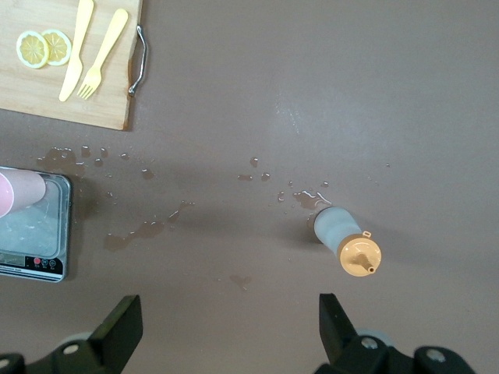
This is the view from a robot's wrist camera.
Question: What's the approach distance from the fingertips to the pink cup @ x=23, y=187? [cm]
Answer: ~30.0 cm

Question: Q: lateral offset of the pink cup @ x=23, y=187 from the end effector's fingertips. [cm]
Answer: left 33.4 cm

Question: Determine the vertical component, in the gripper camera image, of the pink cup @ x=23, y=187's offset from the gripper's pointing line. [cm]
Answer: up 2.7 cm

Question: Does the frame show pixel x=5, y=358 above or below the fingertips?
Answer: below

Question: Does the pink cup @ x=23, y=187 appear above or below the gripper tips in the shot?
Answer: above

